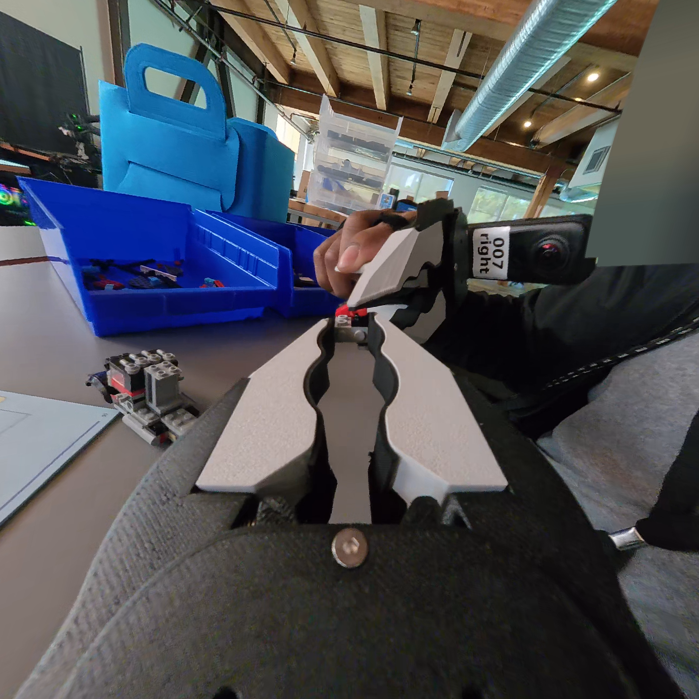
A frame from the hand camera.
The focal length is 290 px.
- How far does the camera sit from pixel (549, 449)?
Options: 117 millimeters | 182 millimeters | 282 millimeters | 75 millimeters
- 282 millimeters
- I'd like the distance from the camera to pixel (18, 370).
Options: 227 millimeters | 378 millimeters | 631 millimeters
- 227 millimeters
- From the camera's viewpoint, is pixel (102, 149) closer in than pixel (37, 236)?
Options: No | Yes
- No
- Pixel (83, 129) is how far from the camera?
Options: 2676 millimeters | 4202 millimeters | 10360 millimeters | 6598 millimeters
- 2676 millimeters
